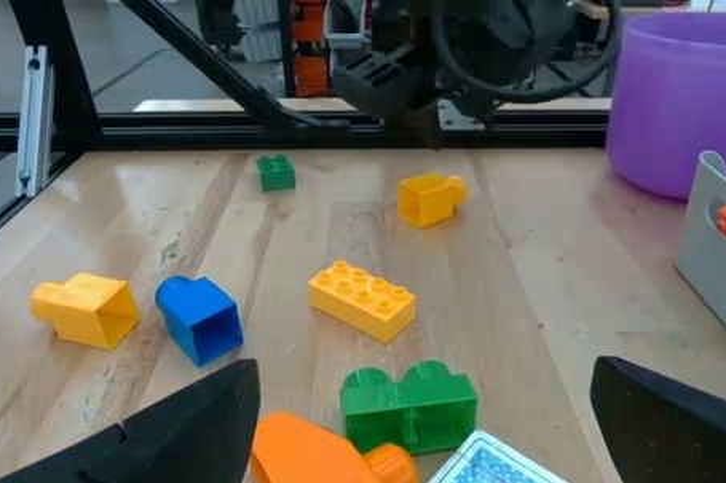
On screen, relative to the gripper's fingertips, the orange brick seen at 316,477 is lower.
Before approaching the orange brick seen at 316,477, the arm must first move 3.4cm to the left and 8.8cm down.
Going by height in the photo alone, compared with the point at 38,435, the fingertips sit higher.
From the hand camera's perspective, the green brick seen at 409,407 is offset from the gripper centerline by 7.9cm down.
